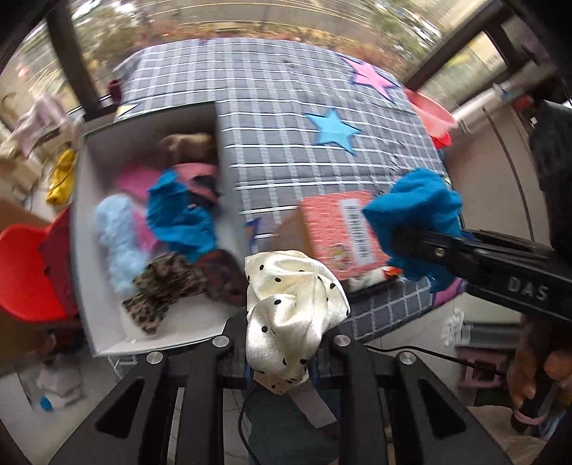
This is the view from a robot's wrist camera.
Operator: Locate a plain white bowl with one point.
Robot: Can't see any plain white bowl.
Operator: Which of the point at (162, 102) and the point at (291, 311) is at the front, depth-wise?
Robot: The point at (291, 311).
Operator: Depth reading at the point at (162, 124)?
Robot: 0.255 m.
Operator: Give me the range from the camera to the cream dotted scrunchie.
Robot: 0.073 m.
